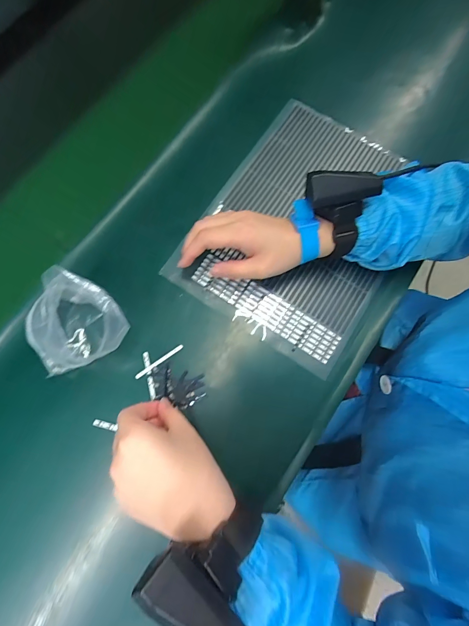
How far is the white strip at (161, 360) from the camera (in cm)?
36.8
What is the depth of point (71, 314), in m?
0.305
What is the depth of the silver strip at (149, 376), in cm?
36.6
